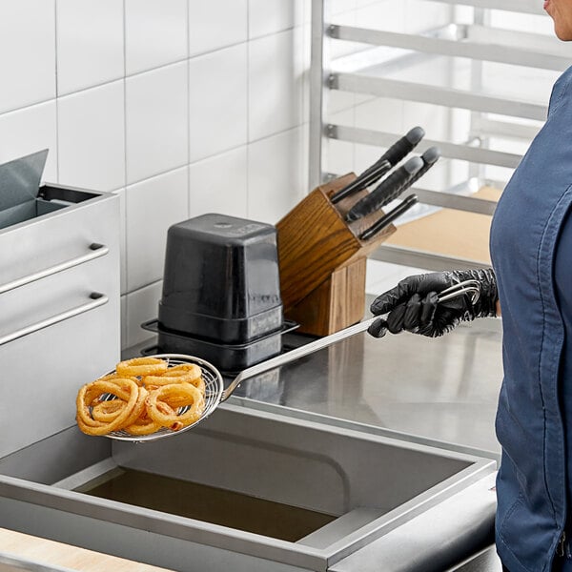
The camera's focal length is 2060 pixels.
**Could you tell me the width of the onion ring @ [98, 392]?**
0.3 feet

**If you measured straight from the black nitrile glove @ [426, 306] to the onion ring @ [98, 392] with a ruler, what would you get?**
1.4 feet

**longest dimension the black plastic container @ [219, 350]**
0.6 feet

